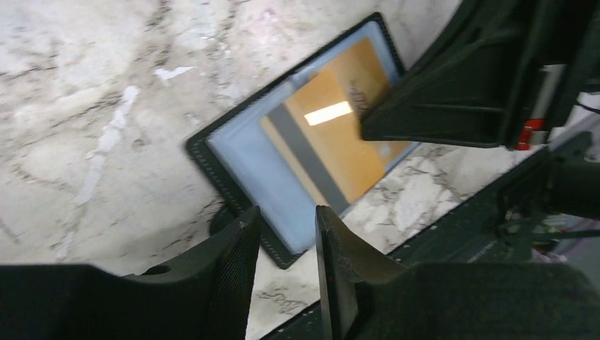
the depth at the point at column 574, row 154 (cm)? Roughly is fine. 38
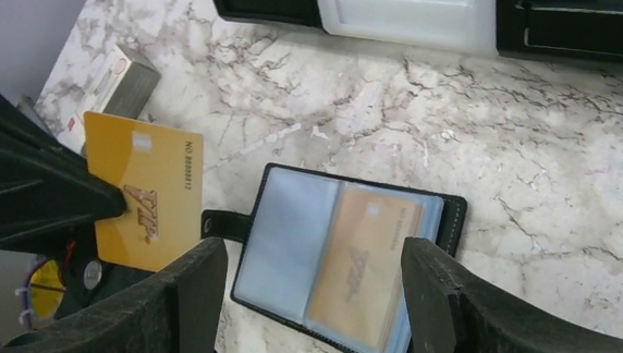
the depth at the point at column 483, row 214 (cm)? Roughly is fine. 25
